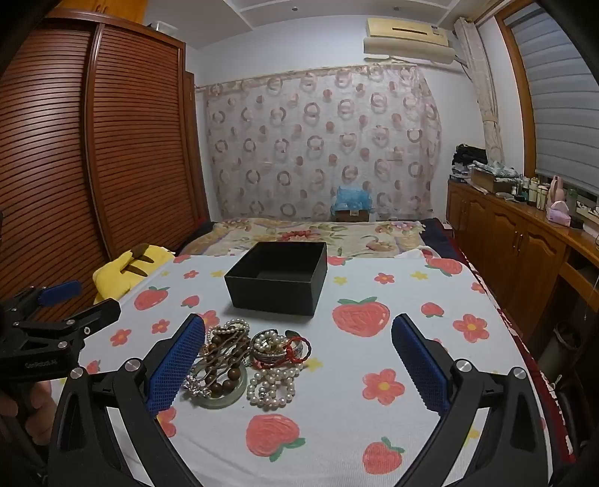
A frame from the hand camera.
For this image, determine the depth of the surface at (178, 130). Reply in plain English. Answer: The distance between the lens and the surface at (178, 130) is 113.1 cm.
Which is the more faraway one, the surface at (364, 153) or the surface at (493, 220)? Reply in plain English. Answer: Measured from the camera, the farther of the surface at (364, 153) and the surface at (493, 220) is the surface at (364, 153).
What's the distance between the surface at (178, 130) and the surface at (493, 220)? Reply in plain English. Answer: distance from the surface at (178, 130) to the surface at (493, 220) is roughly 213.8 cm
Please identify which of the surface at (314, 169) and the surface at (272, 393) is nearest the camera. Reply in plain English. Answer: Between the surface at (314, 169) and the surface at (272, 393), the one that comes first in depth is the surface at (272, 393).
